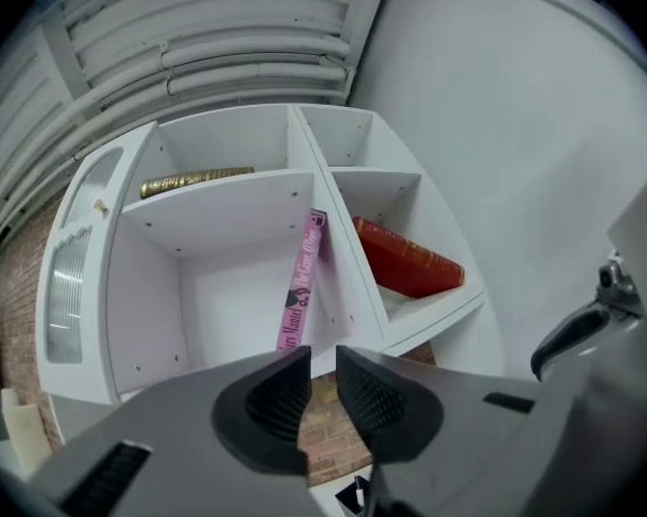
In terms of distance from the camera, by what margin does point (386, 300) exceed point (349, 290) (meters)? 0.215 meters
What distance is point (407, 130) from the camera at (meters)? 0.689 meters
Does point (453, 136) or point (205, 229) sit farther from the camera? Point (453, 136)
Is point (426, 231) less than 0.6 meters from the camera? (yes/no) Yes
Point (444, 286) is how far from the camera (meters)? 0.320 meters
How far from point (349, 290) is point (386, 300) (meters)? 0.269 meters
